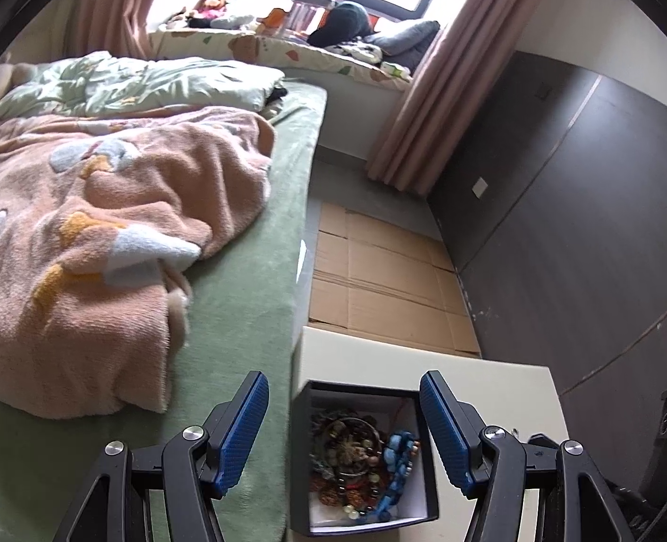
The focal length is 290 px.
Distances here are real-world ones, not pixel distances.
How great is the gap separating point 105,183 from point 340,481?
0.37 meters

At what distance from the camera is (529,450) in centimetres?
5.9

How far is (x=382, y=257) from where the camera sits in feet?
3.94

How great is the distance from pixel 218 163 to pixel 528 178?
1.14 m

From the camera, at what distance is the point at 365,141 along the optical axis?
157.9cm

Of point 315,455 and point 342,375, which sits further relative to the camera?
point 342,375

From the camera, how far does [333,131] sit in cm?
153.9

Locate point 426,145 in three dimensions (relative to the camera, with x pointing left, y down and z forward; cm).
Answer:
(-49.1, -68.9, 141.2)

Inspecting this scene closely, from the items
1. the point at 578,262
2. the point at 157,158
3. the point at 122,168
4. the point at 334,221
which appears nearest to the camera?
the point at 122,168

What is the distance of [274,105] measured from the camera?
2.354 feet

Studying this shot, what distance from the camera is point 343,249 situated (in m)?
1.15

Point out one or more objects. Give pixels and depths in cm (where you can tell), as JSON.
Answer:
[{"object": "small black box", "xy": [363, 526]}, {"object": "dark wall", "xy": [600, 207]}, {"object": "green sheet", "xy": [255, 301], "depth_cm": 30.4}, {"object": "pink blanket", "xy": [104, 254], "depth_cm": 16.8}, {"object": "cream tabletop", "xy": [496, 382], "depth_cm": 33.7}]

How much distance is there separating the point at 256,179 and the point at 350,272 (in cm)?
71.8

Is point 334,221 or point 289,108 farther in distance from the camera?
point 334,221

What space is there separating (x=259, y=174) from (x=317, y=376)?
28.4 centimetres

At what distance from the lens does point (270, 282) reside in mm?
332

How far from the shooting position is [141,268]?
20.9 cm

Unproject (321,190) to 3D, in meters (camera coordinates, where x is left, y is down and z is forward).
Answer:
(0.060, -0.400, 1.413)
